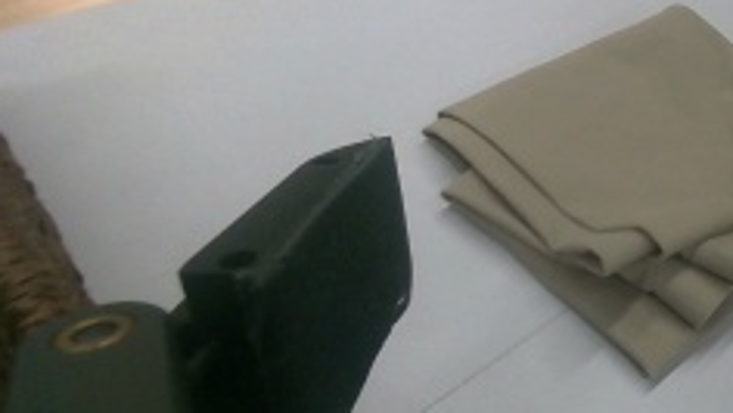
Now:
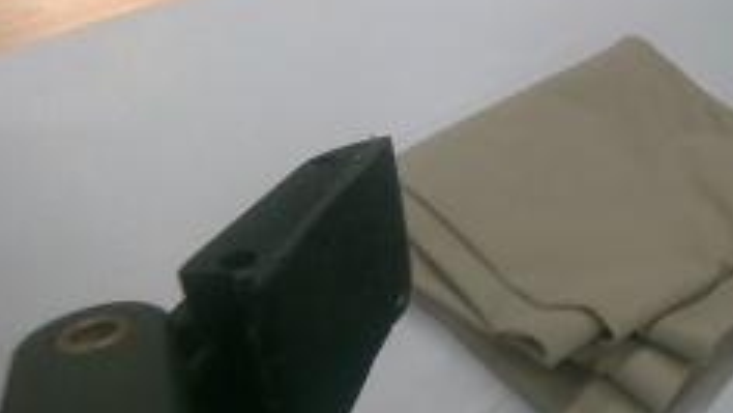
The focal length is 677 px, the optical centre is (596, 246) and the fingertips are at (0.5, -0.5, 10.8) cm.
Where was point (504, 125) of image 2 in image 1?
[560, 78]
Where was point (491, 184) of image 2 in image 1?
[548, 127]
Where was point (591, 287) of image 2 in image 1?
[639, 214]
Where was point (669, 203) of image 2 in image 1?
[710, 150]
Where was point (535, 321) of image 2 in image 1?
[591, 240]
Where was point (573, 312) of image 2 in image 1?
[625, 232]
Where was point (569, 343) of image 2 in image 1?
[623, 256]
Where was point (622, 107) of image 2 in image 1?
[669, 65]
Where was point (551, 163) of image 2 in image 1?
[602, 112]
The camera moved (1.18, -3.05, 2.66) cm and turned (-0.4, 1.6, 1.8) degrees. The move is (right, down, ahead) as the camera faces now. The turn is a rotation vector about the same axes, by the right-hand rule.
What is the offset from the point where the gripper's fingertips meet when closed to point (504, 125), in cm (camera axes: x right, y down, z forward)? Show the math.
In image 1: (560, 78)
Lens distortion: small
Without the rotation = (560, 78) rotated by (0.4, -1.6, -1.8) degrees = (536, 74)
Parallax in y = 74 - 125 = -51 px
Pixels from centre = 74 - 246 = -172 px
Depth = (focal length * move down - pixels from centre * move ahead) / parallax = (677 * (-3.05) - (-172) * 2.66) / (-51) = (-2064.85 - (-457.52)) / (-51) = -1607.33 / (-51) = 31.5 cm
Right of the camera = (x - centre x) * depth / focal length = (504 - 596) * 31.5 / 677 = -4.3 cm
Down from the camera = (y - centre y) * depth / focal length = (125 - 246) * 31.5 / 677 = -5.6 cm
From the fingertips = (right, down, depth) - fingertips = (-4.3, -5.6, 31.5) - (0.5, -0.5, 10.8) = (-4.8, -5.1, 20.7) cm
If I closed now, would that point be between the fingertips? no
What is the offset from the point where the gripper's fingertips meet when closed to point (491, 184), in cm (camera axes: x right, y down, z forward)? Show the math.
In image 1: (548, 127)
Lens distortion: small
Without the rotation = (548, 127) rotated by (0.4, -1.6, -1.8) degrees = (525, 124)
Parallax in y = 124 - 184 = -60 px
Pixels from centre = 124 - 246 = -122 px
Depth = (focal length * move down - pixels from centre * move ahead) / parallax = (677 * (-3.05) - (-122) * 2.66) / (-60) = (-2064.85 - (-324.52)) / (-60) = -1740.33 / (-60) = 29.0 cm
Right of the camera = (x - centre x) * depth / focal length = (491 - 596) * 29.0 / 677 = -4.5 cm
Down from the camera = (y - centre y) * depth / focal length = (184 - 246) * 29.0 / 677 = -2.7 cm
From the fingertips = (right, down, depth) - fingertips = (-4.5, -2.7, 29.0) - (0.5, -0.5, 10.8) = (-5.0, -2.2, 18.2) cm
If I closed now, would that point be between the fingertips? no
